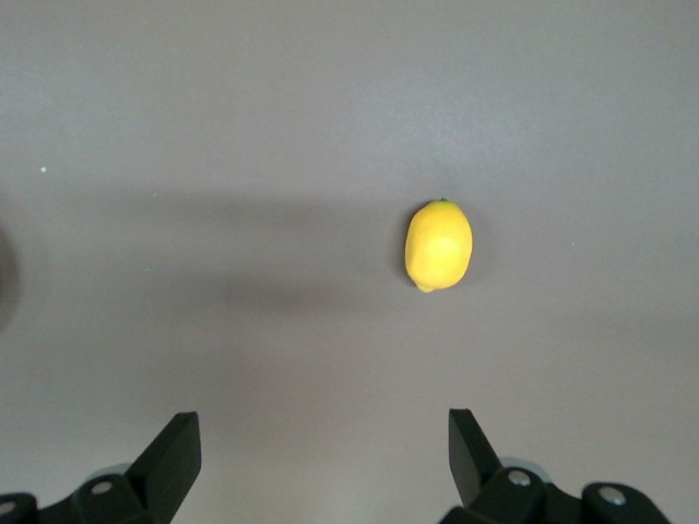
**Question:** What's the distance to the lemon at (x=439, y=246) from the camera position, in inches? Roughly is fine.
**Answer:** 15 in

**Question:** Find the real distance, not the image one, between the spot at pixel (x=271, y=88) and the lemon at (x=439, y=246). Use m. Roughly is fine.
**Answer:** 0.22 m

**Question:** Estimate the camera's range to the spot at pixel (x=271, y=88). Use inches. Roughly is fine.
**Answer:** 16 in

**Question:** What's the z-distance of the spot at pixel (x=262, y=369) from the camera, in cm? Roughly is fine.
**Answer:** 48 cm

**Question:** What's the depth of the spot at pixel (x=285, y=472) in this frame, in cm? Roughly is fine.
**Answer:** 51 cm

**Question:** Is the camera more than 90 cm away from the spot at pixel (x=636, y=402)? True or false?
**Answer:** false

